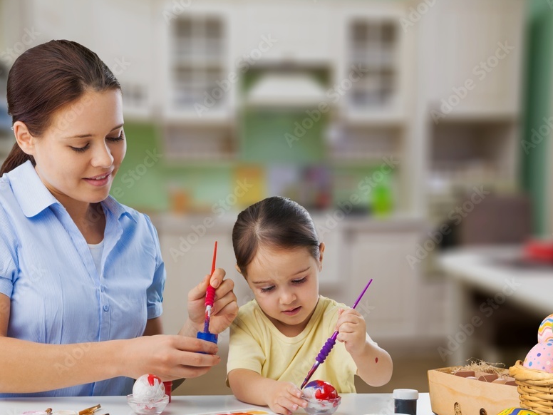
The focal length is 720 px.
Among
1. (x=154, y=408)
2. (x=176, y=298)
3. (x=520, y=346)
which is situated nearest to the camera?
(x=154, y=408)

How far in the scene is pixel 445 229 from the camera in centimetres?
493

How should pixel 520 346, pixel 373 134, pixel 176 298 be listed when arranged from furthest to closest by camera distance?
pixel 373 134
pixel 176 298
pixel 520 346

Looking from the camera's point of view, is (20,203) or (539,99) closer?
(20,203)

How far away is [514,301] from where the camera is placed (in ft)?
10.9

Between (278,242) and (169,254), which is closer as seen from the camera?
(278,242)

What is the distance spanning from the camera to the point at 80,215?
1.36 meters

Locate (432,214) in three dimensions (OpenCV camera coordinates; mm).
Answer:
(1088, 47, 5008)

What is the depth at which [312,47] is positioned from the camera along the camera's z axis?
16.5 feet

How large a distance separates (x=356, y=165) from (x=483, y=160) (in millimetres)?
956

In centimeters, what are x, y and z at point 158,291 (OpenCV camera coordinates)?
(-24, 17, 144)

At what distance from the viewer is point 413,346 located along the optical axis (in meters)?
4.98

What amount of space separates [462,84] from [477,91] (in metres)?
0.13

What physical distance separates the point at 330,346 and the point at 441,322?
4048mm

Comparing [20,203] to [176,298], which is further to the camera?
[176,298]

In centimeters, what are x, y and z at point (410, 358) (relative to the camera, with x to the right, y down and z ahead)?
(88, 99, 470)

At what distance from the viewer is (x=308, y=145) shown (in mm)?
5406

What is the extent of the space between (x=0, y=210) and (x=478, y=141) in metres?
4.71

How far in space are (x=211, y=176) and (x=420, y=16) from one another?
1.88 metres

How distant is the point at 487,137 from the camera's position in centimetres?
541

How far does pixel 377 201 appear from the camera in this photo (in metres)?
5.20

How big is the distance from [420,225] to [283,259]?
12.4 ft

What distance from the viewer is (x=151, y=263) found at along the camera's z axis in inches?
55.0
